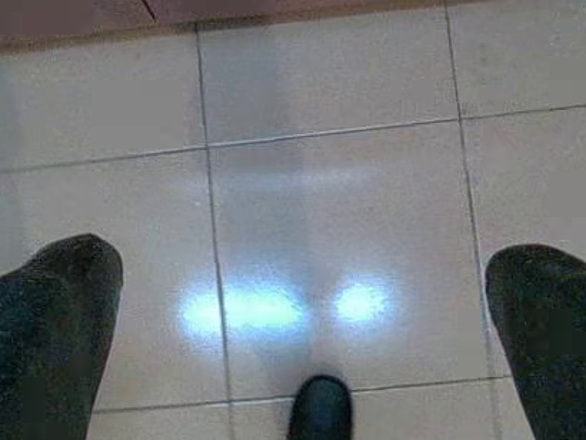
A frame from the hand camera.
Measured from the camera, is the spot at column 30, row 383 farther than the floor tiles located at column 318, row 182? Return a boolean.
false

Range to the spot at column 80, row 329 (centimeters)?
It's roughly 7.8 cm from the lens.

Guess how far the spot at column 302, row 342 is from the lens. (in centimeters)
It's 65.4 cm away.

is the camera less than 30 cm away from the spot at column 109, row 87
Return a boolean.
false

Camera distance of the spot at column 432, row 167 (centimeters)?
It's 66.7 cm away.

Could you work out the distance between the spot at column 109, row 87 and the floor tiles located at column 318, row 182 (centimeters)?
The distance is about 27.3 cm.

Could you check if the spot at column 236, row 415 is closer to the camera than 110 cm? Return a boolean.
true

